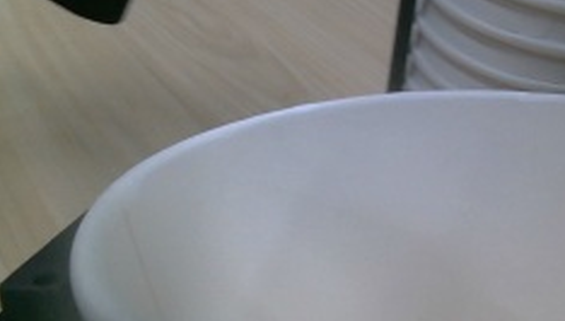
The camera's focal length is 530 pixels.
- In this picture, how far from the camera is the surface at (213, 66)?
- The z-distance from the camera to the surface at (213, 66) is 33.5 cm.
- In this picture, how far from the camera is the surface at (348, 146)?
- The z-distance from the camera to the surface at (348, 146) is 11.8 cm.
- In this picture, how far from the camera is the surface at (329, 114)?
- The z-distance from the camera to the surface at (329, 114) is 11.8 cm.
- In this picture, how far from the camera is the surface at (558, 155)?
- The z-distance from the camera to the surface at (558, 155) is 9.9 cm.
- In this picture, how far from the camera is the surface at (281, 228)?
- The z-distance from the camera to the surface at (281, 228) is 11.1 cm.
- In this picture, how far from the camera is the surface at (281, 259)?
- The z-distance from the camera to the surface at (281, 259) is 11.1 cm.
